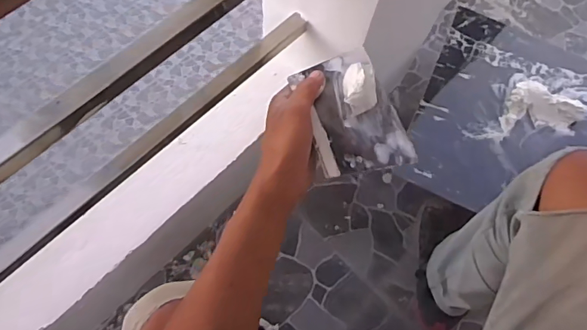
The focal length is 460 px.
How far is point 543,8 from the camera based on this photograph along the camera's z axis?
1239mm

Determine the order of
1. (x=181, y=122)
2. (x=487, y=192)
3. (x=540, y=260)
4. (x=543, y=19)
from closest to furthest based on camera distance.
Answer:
(x=540, y=260)
(x=181, y=122)
(x=487, y=192)
(x=543, y=19)

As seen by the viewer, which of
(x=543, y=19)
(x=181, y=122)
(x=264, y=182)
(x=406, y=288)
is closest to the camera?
(x=264, y=182)

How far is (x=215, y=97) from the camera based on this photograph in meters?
0.66

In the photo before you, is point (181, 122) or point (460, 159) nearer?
point (181, 122)

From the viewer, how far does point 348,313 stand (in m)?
0.95

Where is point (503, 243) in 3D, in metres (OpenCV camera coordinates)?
(0.309, 0.116, 0.682)

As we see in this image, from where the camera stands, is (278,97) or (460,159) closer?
(278,97)

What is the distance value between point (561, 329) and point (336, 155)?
330 mm

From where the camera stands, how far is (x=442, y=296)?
0.84m

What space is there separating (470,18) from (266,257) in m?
0.77

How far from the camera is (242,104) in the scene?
0.81 metres

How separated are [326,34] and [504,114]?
17.29 inches

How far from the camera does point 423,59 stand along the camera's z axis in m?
1.16

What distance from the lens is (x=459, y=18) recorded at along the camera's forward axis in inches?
38.61

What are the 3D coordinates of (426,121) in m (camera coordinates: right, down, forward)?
(0.255, -0.083, 0.889)

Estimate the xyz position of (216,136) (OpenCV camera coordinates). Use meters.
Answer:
(-0.134, -0.050, 0.810)

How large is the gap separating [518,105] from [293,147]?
63.9 cm

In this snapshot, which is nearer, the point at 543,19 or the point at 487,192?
the point at 487,192

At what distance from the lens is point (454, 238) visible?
842 millimetres

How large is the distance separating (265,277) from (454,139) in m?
0.55

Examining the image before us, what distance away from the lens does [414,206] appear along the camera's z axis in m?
1.02

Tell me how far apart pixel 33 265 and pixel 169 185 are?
0.23 m
